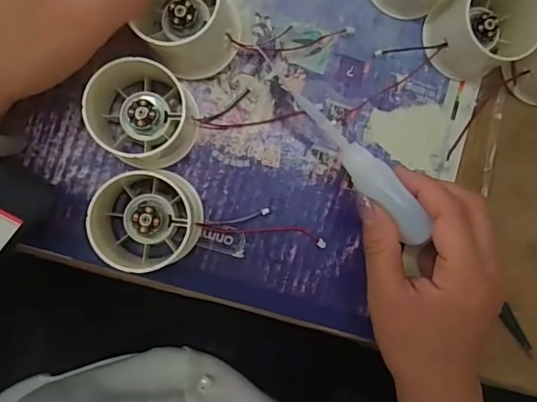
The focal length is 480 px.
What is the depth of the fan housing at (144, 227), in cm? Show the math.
Edges: (85, 222), (204, 222)
Actual size ≈ 6.6 cm
Size in the image = 204 − 85 = 119 px
Depth = focal length × actual size / size in the image = 480 × 6.6 / 119 = 26.6 cm
